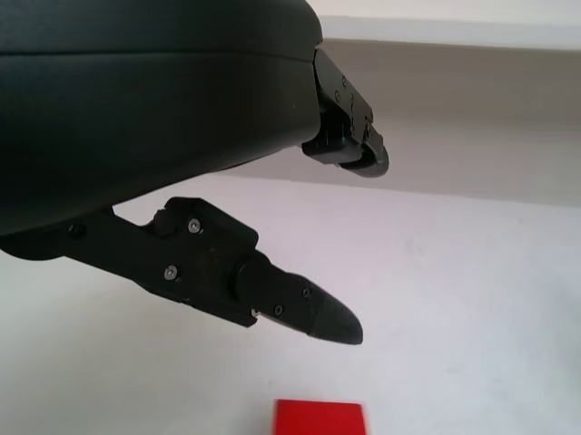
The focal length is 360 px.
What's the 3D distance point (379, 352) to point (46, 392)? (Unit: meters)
roughly 0.238 m

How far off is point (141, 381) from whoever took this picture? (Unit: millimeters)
About 248 mm.

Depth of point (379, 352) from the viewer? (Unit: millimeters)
That's 279 mm.

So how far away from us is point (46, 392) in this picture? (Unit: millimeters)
Close to 237 mm.

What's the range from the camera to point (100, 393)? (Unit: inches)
The depth is 9.4 in.

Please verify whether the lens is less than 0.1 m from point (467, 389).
No.

